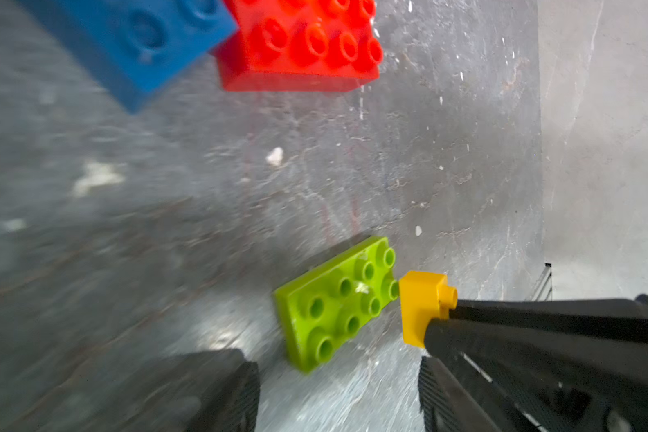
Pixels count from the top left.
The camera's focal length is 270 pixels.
Q: Suppose the picture is spun 180°: on which side of the blue brick @ (135, 35) does the lime green brick @ (326, 304) land, right or left?
A: Left.
Q: If the photo were rotated 180 degrees, which side of the blue brick @ (135, 35) would the lime green brick @ (326, 304) be on, right or left?
A: Left.
